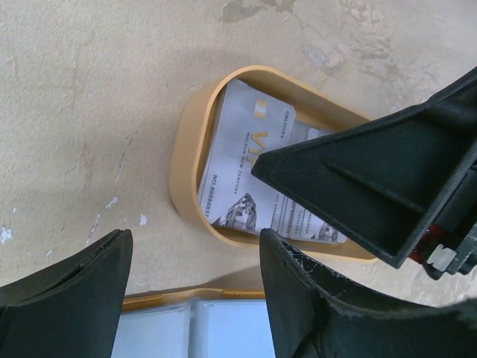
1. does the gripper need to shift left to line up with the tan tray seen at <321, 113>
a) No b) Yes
a
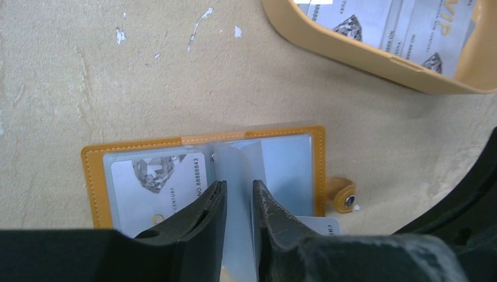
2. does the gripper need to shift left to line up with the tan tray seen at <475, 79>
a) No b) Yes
a
